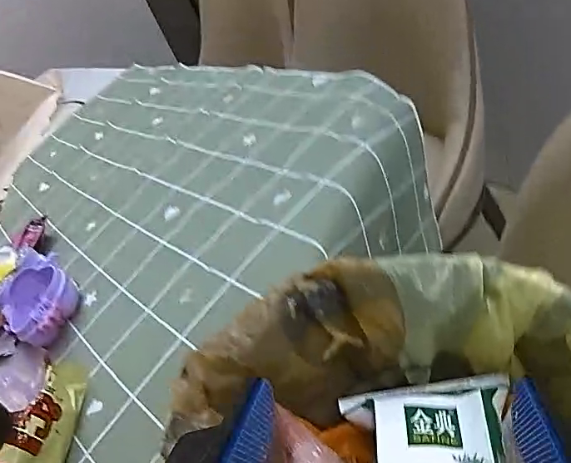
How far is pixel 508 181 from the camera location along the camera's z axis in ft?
4.261

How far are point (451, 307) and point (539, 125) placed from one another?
3.426 ft

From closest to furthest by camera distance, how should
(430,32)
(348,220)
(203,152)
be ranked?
(348,220), (203,152), (430,32)

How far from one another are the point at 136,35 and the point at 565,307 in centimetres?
238.8

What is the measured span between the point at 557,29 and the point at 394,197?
768 millimetres

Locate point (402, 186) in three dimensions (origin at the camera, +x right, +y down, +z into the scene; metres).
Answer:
(0.094, -0.037, 0.410)

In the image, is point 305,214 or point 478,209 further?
point 478,209

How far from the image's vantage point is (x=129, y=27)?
7.174 feet

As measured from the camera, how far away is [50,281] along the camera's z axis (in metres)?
0.386

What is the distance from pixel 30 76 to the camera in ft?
6.532

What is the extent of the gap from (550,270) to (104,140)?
551mm

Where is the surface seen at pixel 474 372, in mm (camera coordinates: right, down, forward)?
(93, 71, 236)

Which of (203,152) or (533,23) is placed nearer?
(203,152)

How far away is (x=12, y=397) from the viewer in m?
0.350

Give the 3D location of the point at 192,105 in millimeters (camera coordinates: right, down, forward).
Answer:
(-113, -147, 588)

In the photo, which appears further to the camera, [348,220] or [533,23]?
[533,23]

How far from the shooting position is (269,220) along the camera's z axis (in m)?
0.368

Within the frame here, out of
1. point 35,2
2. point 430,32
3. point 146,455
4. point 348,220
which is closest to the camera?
point 146,455

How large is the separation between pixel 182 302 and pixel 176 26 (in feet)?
6.822

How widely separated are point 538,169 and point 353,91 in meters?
0.213

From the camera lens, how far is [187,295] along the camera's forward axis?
0.349 m

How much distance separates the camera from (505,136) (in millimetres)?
1198

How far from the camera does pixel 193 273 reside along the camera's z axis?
36.2cm
